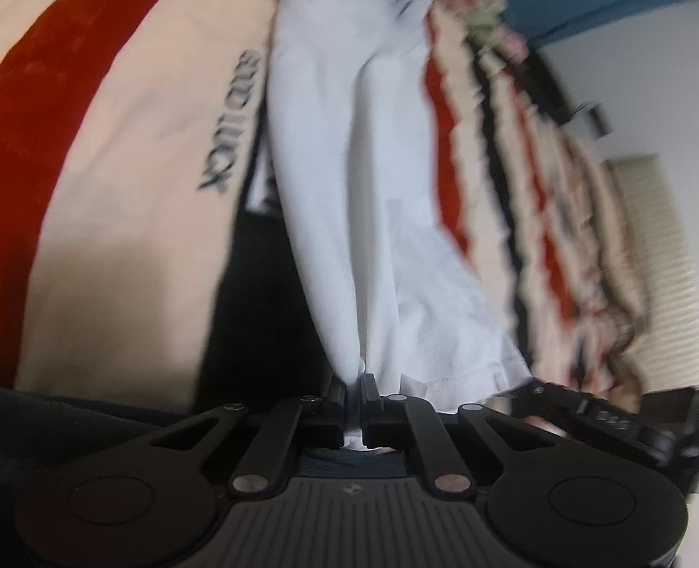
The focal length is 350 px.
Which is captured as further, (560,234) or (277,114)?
(560,234)

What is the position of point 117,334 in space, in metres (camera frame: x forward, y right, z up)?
(0.143, -0.116, -0.024)

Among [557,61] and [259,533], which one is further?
[557,61]

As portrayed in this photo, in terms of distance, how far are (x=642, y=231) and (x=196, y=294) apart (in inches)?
63.91

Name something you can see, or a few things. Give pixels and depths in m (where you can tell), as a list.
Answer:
- striped blanket (133, 219): 0.158 m
- pale quilted headboard (664, 265)
- white garment (350, 173)

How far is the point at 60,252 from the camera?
0.425ft

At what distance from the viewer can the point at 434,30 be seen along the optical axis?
0.491 m

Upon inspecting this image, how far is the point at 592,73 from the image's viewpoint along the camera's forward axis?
130.1 cm

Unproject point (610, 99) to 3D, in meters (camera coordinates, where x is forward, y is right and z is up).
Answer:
(1.238, 1.364, 1.009)

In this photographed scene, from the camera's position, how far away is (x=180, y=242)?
0.173 metres

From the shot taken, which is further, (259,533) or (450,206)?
(450,206)

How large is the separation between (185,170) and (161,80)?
0.248ft

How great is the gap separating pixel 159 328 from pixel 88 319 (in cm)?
3.9

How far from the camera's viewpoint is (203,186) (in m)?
0.185

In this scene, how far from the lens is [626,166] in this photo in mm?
1128

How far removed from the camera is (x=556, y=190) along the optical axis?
779 millimetres

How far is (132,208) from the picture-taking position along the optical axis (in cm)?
15.8

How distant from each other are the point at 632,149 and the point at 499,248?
4.897 feet
